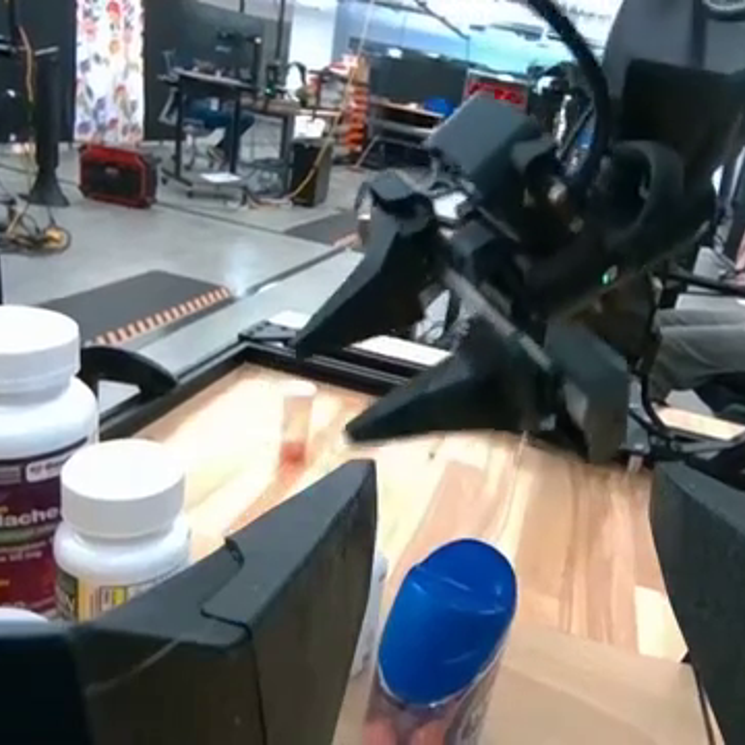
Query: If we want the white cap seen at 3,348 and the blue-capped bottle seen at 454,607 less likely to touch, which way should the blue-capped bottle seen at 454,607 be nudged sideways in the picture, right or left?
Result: right
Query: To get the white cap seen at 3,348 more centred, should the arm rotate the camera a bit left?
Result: yes
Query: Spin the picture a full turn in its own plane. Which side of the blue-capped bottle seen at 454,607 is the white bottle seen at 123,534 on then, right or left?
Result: left
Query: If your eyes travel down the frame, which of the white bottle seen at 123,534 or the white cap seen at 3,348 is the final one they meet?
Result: the white bottle
